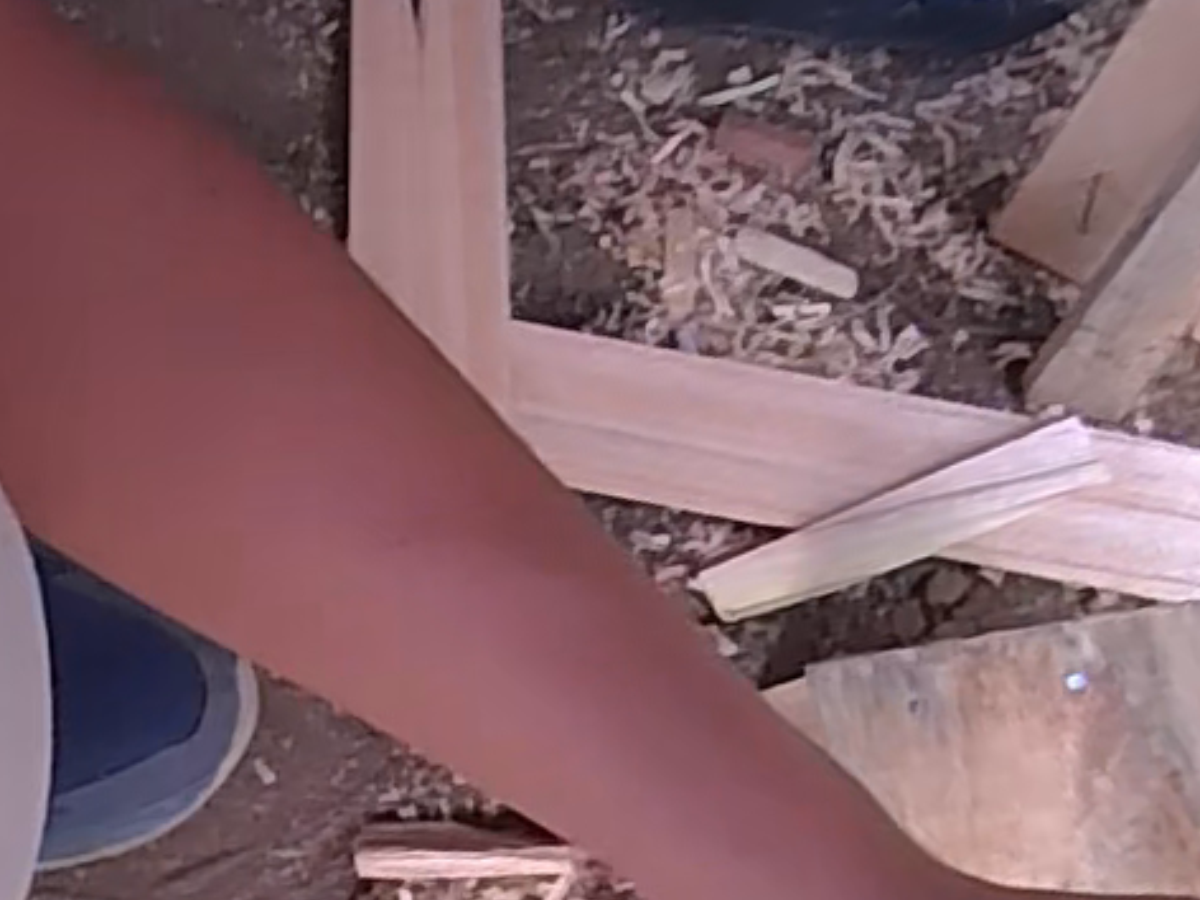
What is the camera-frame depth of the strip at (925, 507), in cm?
52.0
